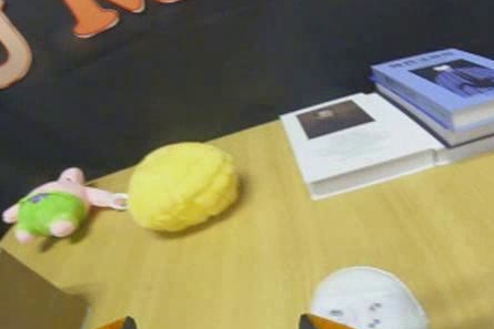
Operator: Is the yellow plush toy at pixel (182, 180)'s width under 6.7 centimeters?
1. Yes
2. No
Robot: 2
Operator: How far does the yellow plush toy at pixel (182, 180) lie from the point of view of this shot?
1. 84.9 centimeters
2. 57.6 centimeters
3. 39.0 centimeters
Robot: 3
